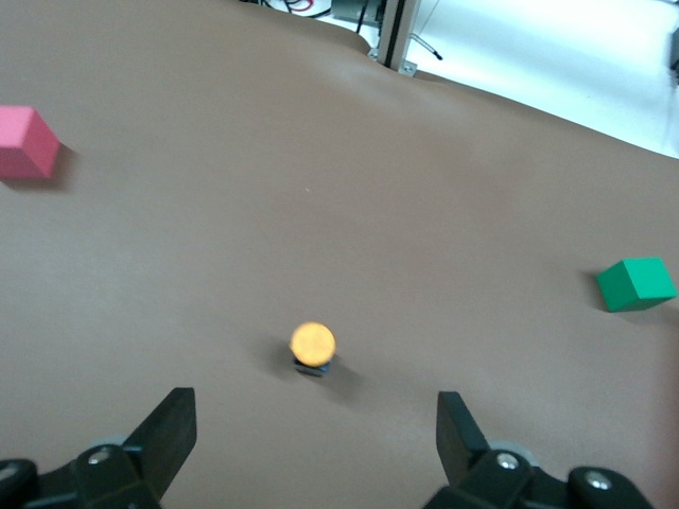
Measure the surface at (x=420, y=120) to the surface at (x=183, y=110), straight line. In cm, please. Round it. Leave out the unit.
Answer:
34
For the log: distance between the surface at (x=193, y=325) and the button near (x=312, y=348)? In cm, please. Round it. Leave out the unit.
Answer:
15
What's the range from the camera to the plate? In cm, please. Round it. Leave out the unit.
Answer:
not found
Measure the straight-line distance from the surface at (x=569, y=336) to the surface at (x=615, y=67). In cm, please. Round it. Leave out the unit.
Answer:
54
